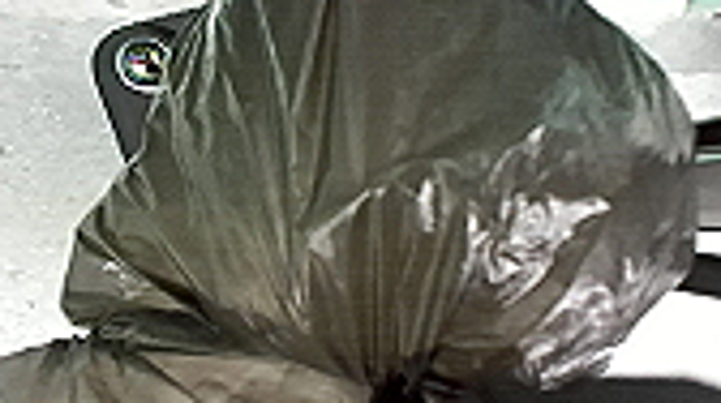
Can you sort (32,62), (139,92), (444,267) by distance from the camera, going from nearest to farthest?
(444,267) → (139,92) → (32,62)

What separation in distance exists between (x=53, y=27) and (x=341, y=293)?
0.804m

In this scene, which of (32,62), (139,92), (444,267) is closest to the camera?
(444,267)

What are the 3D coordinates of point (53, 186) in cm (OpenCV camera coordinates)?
(-52.8, -2.7, 66.9)

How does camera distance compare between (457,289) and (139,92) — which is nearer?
(457,289)

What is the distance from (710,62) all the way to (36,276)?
1.734m

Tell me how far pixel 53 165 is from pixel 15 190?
69 mm

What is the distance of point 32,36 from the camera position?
2.128 ft

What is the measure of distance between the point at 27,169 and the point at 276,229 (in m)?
0.741

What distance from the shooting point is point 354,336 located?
138mm

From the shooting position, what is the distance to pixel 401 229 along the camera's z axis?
0.433 ft

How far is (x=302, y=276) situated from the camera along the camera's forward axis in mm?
135

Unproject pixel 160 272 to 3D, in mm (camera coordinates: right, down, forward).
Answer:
(-83, 29, 162)

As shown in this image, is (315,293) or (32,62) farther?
(32,62)

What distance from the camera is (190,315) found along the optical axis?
0.523ft

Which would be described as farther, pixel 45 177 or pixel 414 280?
pixel 45 177

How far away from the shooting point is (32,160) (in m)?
0.654

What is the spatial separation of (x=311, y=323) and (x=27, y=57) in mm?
794

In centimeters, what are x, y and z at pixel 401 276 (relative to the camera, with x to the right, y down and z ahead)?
(1.4, 2.6, 13.3)

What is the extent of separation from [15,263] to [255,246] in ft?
2.466

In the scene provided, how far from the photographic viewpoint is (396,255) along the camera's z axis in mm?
133

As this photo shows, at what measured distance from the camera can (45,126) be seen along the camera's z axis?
65.9cm

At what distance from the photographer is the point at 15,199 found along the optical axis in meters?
0.647
